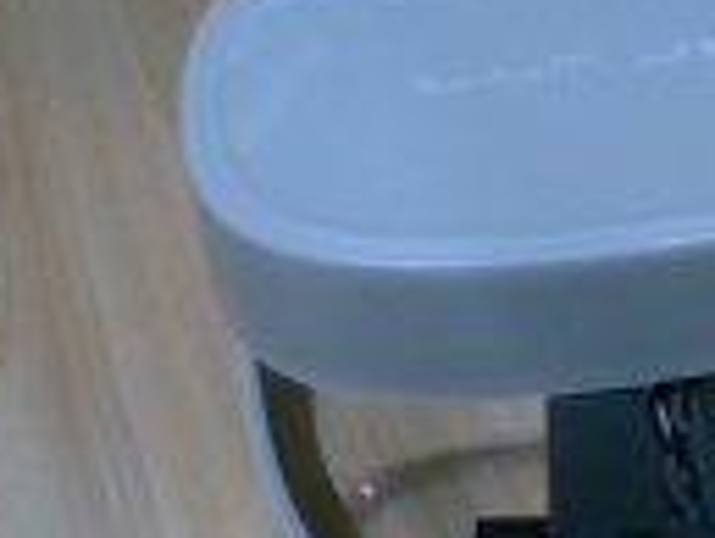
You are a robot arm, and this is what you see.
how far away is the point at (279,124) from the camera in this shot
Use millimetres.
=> 110 mm
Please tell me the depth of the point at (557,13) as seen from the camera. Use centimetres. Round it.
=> 13 cm
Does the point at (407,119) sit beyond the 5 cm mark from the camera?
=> yes
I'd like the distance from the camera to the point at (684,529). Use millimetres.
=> 83 mm
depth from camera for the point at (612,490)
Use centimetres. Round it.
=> 8 cm
